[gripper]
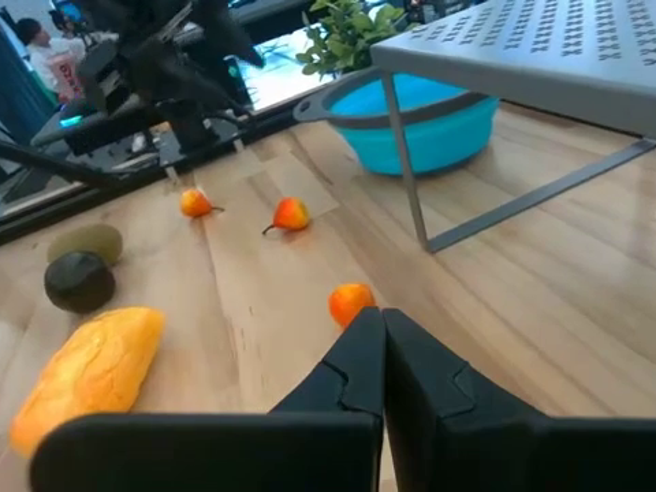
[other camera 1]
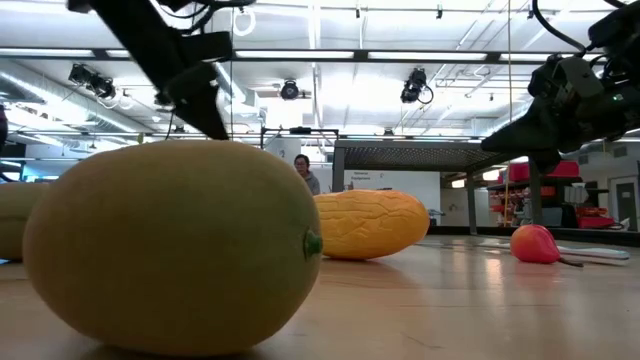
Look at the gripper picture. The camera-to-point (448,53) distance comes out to 19.8 centimeters.
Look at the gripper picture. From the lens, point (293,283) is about 36.0 centimeters away.
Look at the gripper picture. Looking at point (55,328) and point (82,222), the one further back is point (82,222).
